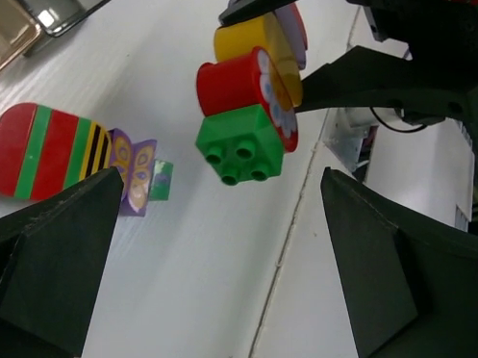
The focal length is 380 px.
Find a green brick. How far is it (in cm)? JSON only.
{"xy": [238, 141], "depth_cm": 16.9}
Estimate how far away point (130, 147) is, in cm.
29.6
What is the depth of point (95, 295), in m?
0.125
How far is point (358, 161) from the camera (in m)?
0.593
